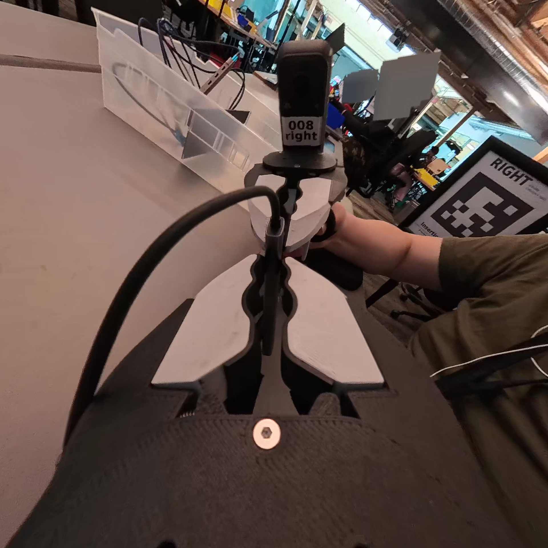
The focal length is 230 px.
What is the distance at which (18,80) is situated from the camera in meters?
0.279

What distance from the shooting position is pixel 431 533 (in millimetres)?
38

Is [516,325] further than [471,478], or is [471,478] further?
[516,325]

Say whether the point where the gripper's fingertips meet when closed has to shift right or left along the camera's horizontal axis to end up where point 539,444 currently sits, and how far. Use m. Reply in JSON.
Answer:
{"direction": "right", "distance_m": 0.236}

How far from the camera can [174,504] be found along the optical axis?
41 millimetres

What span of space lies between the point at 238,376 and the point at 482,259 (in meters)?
0.426

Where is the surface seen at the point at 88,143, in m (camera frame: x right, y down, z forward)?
(-0.220, -0.154, 0.272)

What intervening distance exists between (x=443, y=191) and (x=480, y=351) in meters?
0.568

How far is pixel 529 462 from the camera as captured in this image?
203mm

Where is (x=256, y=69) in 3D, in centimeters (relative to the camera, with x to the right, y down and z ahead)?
(-37.8, -433.4, 486.6)

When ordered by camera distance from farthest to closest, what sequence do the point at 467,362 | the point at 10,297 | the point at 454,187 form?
1. the point at 454,187
2. the point at 467,362
3. the point at 10,297

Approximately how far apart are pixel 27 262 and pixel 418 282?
50.6 centimetres

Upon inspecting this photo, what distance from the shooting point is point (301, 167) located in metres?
0.212

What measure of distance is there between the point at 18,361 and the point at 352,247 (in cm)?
38.5

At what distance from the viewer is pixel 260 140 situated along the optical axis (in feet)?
0.945

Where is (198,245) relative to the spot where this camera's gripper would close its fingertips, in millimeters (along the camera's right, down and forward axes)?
(-86, -24, 118)

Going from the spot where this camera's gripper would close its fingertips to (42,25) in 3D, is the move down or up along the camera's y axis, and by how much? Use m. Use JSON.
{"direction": "up", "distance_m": 0.420}

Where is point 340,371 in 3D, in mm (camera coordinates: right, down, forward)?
(19, 28, 67)

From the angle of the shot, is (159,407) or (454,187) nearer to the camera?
(159,407)

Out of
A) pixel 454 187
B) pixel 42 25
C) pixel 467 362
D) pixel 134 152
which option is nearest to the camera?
pixel 467 362

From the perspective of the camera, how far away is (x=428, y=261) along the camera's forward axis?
0.392m

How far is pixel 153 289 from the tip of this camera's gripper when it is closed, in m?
0.122

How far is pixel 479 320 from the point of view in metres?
0.311

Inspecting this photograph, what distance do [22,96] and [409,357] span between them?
44.9cm

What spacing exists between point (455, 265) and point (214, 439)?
0.439 meters

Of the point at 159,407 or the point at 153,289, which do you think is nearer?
the point at 159,407

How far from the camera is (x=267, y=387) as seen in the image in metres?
0.199
